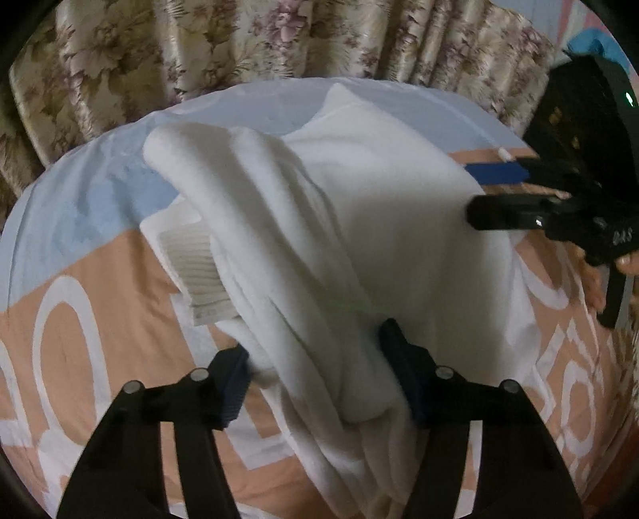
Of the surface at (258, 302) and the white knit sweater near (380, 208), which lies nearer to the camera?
the surface at (258, 302)
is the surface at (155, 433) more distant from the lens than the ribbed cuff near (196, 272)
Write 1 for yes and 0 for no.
0
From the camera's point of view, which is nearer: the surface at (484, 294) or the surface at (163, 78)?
the surface at (484, 294)
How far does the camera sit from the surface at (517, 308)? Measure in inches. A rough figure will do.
5 inches
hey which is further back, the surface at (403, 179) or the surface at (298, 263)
the surface at (403, 179)
